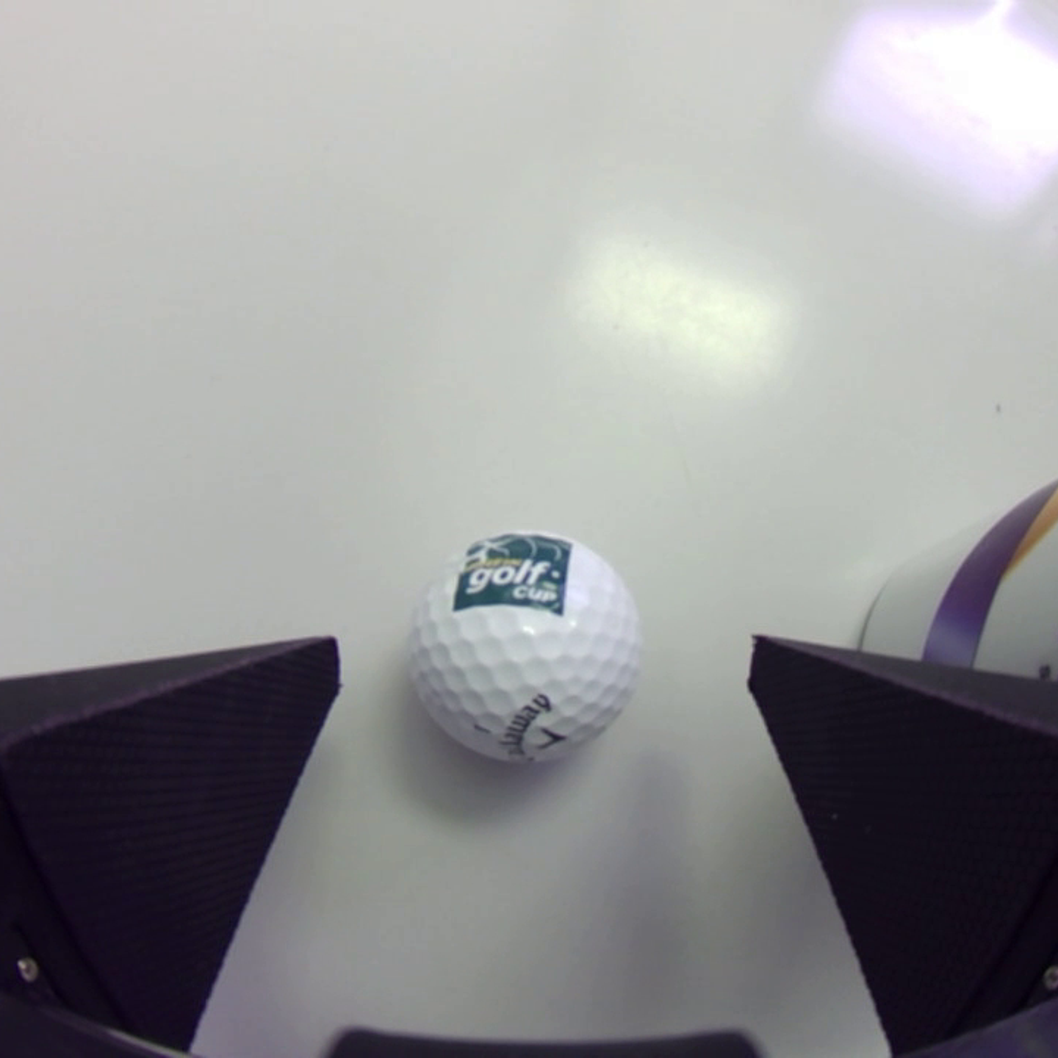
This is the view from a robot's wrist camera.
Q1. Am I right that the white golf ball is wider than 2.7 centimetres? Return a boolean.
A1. true

